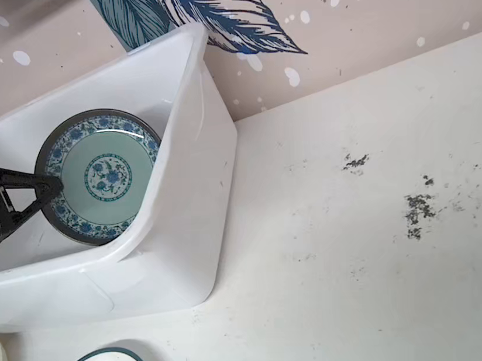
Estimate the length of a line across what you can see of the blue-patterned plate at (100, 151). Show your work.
Physical size ~ 14.9 cm
Edge pixels: (69, 236), (114, 109)
Apparent size = sqrt((114 - 69)**2 + (236 - 109)**2) = 135 px
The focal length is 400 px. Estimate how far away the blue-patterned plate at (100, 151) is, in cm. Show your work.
Distance = focal length * physical size / apparent size = 400 * 14.9 / 135 = 44.1 cm
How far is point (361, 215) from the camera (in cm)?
39.0
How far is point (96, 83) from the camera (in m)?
0.548
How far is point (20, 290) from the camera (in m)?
0.380
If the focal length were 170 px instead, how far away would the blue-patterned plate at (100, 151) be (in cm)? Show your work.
Distance = focal length * physical size / apparent size = 170 * 14.9 / 135 = 18.8 cm
